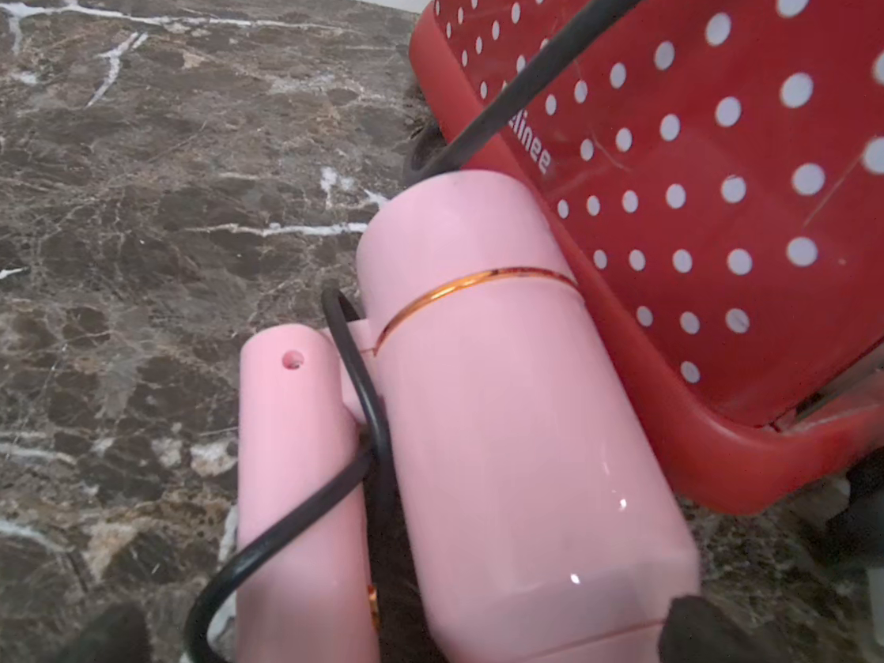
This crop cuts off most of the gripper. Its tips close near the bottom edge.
[INFO] the pink hair dryer near column 548, row 532 distance to camera: 0.115 meters
[INFO] end effector lateral offset to the pink hair dryer near column 548, row 532: right 0.030 meters
